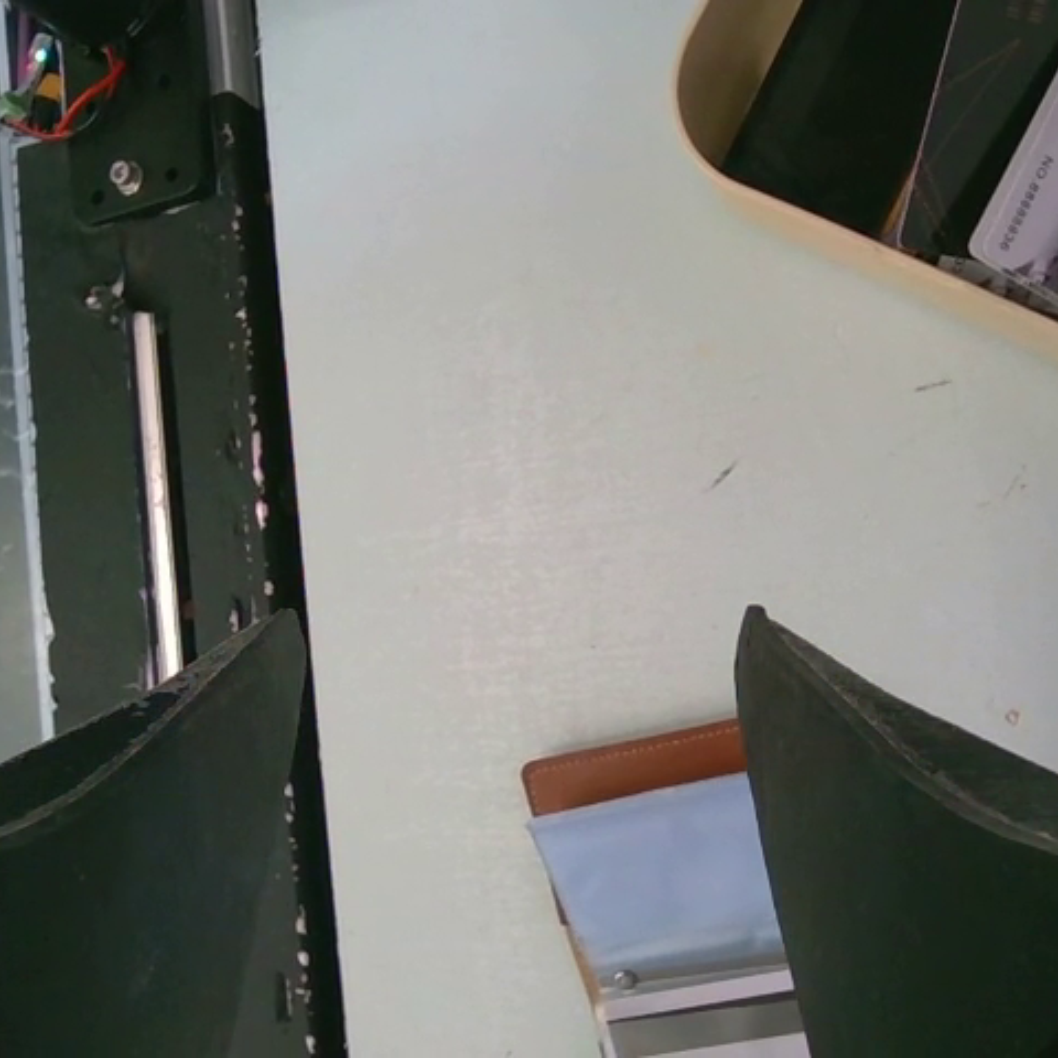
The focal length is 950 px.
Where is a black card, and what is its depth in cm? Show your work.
Position in the image: (1008, 42)
Endpoints: (935, 95), (1022, 138)
Size in pixels = sqrt((1022 - 935)^2 + (138 - 95)^2) = 97 px
Physical size ≈ 2.7 cm
Distance = focal length * physical size / size in pixels = 950 * 2.7 / 97 = 26.4 cm
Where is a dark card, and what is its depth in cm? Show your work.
Position in the image: (825, 144)
Endpoints: (774, 60), (924, 123)
Size in pixels = sqrt((924 - 774)^2 + (123 - 60)^2) = 163 px
Physical size ≈ 5.1 cm
Distance = focal length * physical size / size in pixels = 950 * 5.1 / 163 = 29.7 cm
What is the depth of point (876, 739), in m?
0.095
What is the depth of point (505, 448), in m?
0.351
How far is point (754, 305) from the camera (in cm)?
31.9
